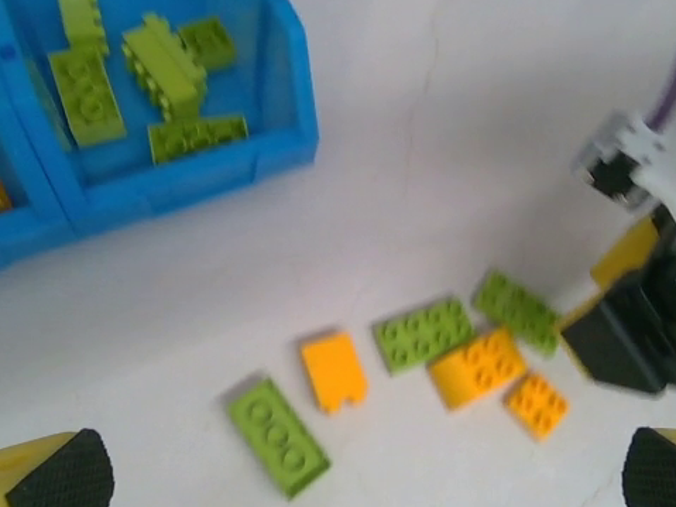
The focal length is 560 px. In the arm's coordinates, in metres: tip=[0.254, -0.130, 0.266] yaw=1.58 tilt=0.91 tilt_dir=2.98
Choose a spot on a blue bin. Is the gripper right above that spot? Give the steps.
Blue bin: at (287, 148)
Where the gripper would land: (277, 497)
Offset right in the image ≈ -0.008 m
Offset up in the image ≈ 0.195 m
Image right, in the arm's axes = (cos(yaw), sin(yaw)) = (cos(1.58), sin(1.58)) = (-0.009, 1.000)
Image up, in the arm's axes = (-sin(yaw), cos(yaw)) = (-1.000, -0.009)
Move = offset right · image right + offset up · image up = -0.008 · (-0.009, 1.000) + 0.195 · (-1.000, -0.009) = (-0.195, -0.010) m
New position = tip + move = (0.254, -0.130) + (-0.195, -0.010) = (0.059, -0.140) m
Length of the move = √((-0.195)² + (-0.010)²) = 0.195 m
Lined up (within 0.02 m)? 0.195 ≥ 0.02, so no
